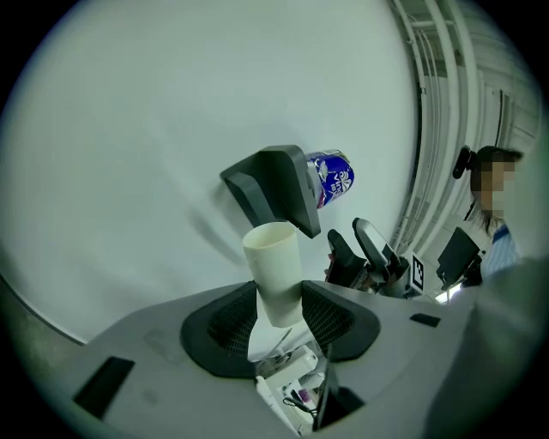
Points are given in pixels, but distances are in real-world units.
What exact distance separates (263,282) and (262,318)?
1.843 ft

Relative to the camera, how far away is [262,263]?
0.266 ft

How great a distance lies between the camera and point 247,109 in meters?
0.165

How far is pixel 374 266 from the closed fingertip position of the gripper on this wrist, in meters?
0.155

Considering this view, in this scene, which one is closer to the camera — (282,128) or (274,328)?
(282,128)

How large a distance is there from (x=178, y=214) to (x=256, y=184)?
144mm

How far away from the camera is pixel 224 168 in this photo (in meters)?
0.191

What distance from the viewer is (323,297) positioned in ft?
0.218

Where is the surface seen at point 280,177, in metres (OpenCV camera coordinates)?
(0.007, -0.068, 0.202)

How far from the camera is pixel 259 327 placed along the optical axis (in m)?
0.518

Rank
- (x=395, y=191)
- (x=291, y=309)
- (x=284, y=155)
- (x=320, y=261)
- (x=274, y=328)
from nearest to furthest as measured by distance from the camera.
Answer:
1. (x=291, y=309)
2. (x=284, y=155)
3. (x=320, y=261)
4. (x=274, y=328)
5. (x=395, y=191)

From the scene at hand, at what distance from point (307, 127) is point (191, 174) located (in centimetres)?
23.2

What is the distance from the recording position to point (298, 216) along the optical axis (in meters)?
0.238

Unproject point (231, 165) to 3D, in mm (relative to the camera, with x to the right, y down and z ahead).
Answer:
(-73, -86, 194)

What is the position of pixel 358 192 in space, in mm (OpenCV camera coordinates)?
(306, -100, 429)

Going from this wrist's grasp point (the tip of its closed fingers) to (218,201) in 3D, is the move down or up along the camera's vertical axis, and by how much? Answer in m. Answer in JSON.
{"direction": "up", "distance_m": 0.083}

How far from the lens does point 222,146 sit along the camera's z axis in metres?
0.175

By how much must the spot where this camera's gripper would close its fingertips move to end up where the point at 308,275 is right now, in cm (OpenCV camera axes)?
(12.2, 17.6, 38.5)

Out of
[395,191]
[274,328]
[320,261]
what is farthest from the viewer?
[395,191]

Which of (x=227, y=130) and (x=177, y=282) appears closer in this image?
(x=227, y=130)

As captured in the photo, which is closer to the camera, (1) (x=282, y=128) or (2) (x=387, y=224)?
(1) (x=282, y=128)

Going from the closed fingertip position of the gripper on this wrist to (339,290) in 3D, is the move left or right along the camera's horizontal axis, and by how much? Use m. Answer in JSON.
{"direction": "right", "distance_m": 0.030}

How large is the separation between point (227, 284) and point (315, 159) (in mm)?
335

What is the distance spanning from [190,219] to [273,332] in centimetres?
83.8

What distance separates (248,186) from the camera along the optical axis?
146mm

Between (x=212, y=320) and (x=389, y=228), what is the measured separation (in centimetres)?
161.5

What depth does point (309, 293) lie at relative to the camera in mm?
83
